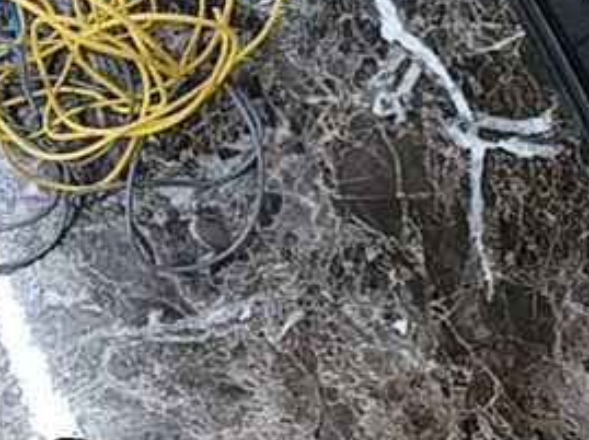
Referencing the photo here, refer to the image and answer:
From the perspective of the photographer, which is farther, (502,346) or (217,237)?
(217,237)

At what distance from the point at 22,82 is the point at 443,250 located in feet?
0.477

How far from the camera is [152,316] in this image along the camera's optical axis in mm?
222

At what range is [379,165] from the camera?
8.72 inches

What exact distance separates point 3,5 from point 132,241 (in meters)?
0.102

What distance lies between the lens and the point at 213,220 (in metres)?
0.226

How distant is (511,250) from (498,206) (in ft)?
0.045

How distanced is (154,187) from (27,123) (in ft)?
0.175

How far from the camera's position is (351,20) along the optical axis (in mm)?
233

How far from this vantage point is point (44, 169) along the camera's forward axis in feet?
0.784

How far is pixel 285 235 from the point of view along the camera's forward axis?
221 mm

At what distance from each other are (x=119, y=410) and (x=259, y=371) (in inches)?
1.76

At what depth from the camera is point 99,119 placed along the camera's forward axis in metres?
0.239

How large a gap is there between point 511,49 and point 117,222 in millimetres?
134

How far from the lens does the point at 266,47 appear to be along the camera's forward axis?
236mm

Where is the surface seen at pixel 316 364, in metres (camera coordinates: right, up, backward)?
(0.006, -0.041, -0.212)

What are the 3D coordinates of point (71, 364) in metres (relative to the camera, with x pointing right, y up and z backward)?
(-0.069, -0.045, -0.223)

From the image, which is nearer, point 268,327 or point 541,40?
point 541,40

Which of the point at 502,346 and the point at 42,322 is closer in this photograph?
the point at 502,346

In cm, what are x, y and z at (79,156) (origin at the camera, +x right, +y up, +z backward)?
(-6.1, 1.7, -20.8)

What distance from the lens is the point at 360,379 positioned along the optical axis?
0.686ft
